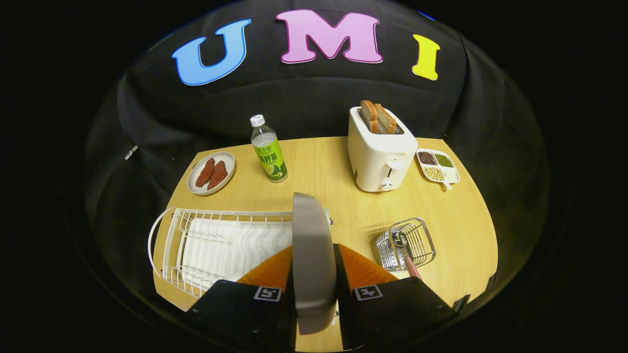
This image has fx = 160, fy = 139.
Input: Tell me if the green-labelled bottle seen at (269, 149) is nearer to the camera than 800 millimeters.
Output: Yes
Input: Please estimate how far the small metal basket seen at (406, 244) lies from the reddish handle seen at (411, 264). Measure in millimeters. Answer in a sentence.
Output: In the real scene, the small metal basket seen at (406, 244) and the reddish handle seen at (411, 264) are separated by 115 millimeters, point to point.
Input: camera to the reddish handle seen at (411, 264) distance pls
Measure in millimeters. Answer in a sentence.
Output: The range from the camera to the reddish handle seen at (411, 264) is 177 millimeters.
Input: Which of these two is further from the camera: the small metal basket seen at (406, 244), the wooden table seen at (324, 172)? Answer in a sentence.
Output: In terms of distance to the camera, between the small metal basket seen at (406, 244) and the wooden table seen at (324, 172) the larger belongs to the wooden table.
